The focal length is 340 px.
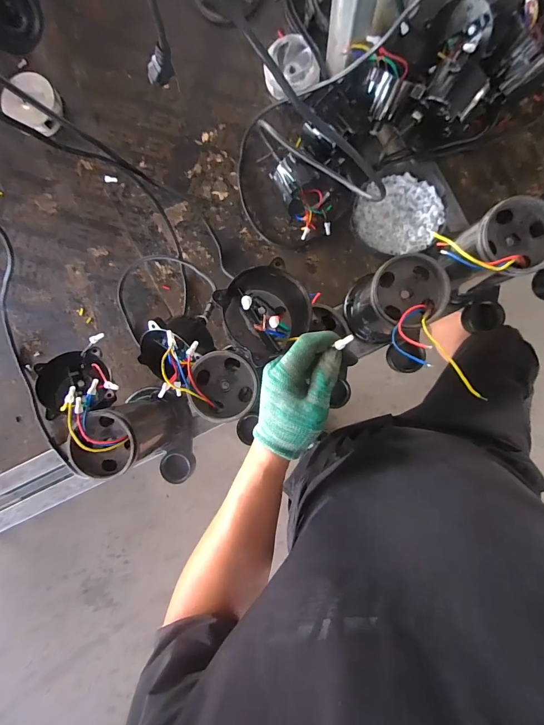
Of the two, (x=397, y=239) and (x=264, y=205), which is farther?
(x=264, y=205)

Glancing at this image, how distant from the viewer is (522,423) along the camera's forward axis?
0.58 meters

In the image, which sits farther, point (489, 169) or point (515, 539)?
point (489, 169)

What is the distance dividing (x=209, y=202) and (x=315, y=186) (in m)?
0.19

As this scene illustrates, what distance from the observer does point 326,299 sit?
22.88 inches

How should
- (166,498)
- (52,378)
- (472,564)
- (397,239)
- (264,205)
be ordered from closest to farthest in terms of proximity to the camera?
(472,564), (52,378), (397,239), (264,205), (166,498)

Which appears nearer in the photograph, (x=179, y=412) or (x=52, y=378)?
(x=52, y=378)

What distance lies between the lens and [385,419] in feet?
2.04

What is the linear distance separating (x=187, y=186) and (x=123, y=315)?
25.9 centimetres

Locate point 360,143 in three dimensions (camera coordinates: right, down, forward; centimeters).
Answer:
(14.6, -36.3, 56.9)

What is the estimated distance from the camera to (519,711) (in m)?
0.16

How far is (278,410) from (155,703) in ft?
0.79

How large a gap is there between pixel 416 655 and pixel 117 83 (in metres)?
0.87

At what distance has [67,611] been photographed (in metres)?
1.42

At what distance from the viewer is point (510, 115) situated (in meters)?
0.58

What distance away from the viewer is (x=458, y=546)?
23.6 centimetres

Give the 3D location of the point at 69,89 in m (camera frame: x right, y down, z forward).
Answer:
(-0.369, -0.497, 0.624)

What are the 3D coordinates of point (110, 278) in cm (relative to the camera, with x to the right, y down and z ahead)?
(-30.1, -15.7, 63.9)

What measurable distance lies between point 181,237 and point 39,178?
10.83 inches

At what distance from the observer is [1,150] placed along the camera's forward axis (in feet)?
1.99

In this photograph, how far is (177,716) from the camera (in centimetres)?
22.9

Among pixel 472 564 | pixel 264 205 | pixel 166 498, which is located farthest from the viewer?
pixel 166 498

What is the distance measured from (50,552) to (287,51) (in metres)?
1.79
